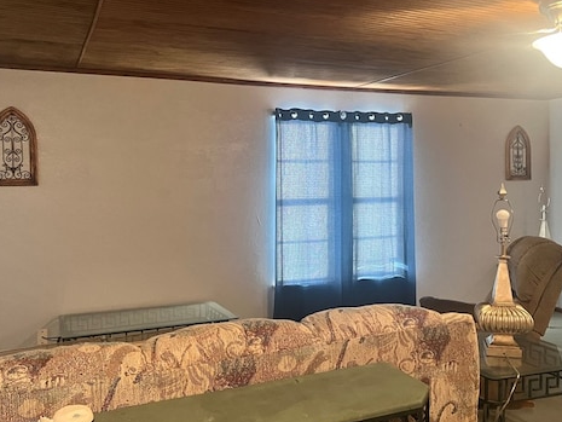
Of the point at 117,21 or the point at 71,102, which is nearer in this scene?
the point at 117,21

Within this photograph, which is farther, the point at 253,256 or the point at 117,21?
the point at 253,256

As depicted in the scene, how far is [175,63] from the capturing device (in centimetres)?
387

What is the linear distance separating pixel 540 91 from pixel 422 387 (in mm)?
4253

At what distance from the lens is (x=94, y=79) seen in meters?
4.14

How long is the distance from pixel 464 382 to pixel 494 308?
0.66 meters

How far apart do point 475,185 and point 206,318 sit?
9.72 ft

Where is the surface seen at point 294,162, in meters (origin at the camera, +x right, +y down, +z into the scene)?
(0.11, -0.40, 4.76)

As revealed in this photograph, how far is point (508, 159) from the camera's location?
5646 millimetres

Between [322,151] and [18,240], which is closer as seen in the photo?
[18,240]

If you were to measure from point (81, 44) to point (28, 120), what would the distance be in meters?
1.00

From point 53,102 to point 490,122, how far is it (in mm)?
3939

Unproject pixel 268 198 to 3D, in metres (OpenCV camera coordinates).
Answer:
(-0.10, -0.10, 4.74)

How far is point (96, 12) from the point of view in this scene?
8.47 feet

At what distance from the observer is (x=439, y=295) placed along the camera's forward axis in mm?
5377

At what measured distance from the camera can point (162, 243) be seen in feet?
14.4

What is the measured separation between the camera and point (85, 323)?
4.00 m

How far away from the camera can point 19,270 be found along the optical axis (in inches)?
158

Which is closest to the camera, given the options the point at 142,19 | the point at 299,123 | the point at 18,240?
the point at 142,19

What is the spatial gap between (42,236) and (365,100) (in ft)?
9.37

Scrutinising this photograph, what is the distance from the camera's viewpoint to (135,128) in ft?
14.0

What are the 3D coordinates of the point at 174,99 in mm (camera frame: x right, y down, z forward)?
(-812, -851, 4388)

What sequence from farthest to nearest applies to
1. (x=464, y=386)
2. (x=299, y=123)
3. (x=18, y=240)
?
(x=299, y=123)
(x=18, y=240)
(x=464, y=386)
